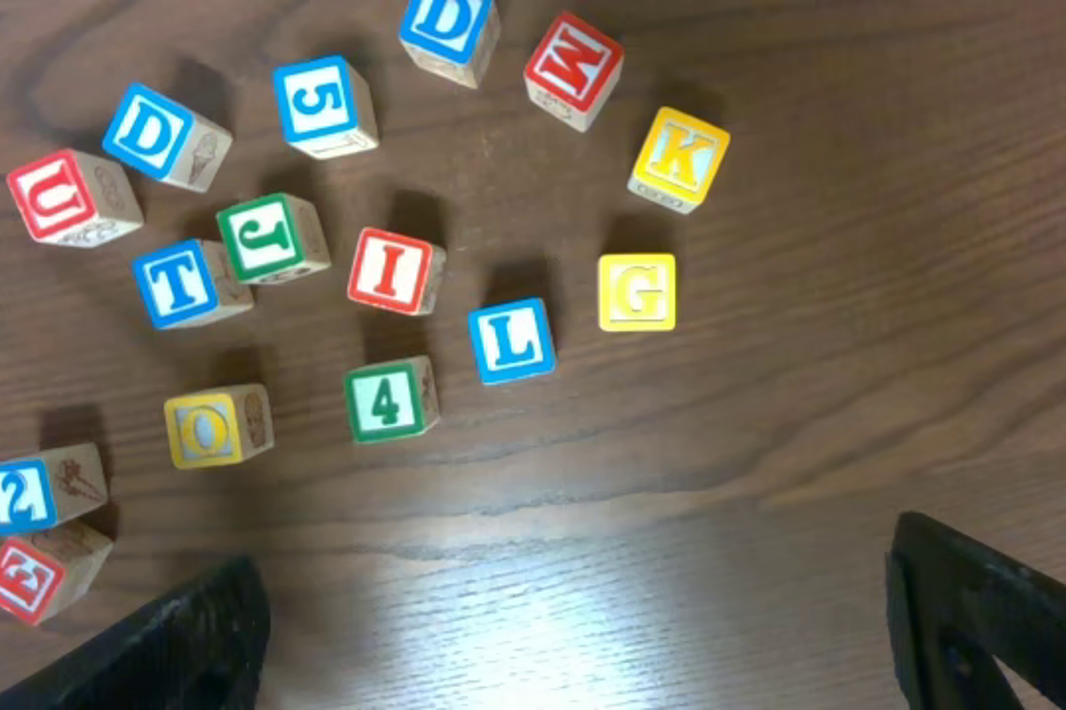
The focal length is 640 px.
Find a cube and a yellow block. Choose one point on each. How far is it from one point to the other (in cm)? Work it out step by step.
Cube: at (684, 150), depth: about 25.2 cm
Yellow block: at (634, 275), depth: about 25.6 cm
Difference across the image: about 5.2 cm
Depth difference = 25.6 - 25.2 = 0.4 cm
Straight-line distance = sqrt(difference across the image^2 + depth difference^2) = sqrt(5.2^2 + 0.4^2) = 5.2 cm
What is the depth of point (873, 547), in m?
0.293
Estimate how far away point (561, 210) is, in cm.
28.6
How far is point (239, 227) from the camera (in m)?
0.260
